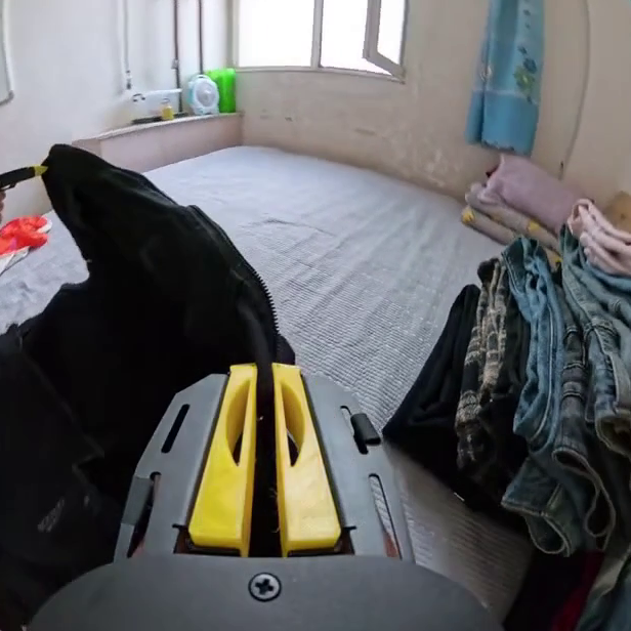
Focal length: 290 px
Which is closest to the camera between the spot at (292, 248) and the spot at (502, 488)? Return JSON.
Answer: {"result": "spot at (502, 488)"}
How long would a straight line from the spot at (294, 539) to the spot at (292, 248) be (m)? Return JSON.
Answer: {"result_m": 0.729}
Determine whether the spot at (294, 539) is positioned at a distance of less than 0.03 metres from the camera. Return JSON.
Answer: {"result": false}
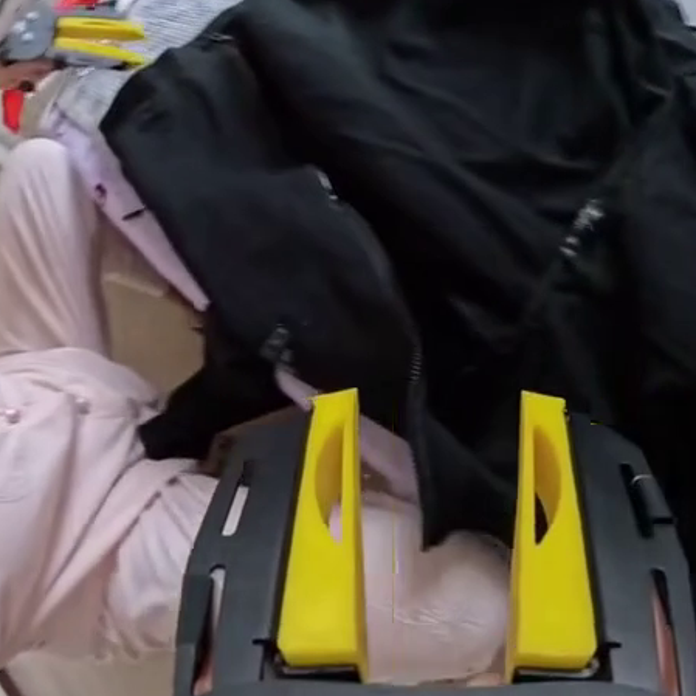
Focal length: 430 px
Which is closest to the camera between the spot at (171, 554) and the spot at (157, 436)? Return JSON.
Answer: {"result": "spot at (171, 554)"}
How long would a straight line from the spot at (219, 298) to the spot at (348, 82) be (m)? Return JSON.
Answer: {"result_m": 0.201}
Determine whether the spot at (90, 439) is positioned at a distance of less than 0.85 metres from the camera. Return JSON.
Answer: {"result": true}
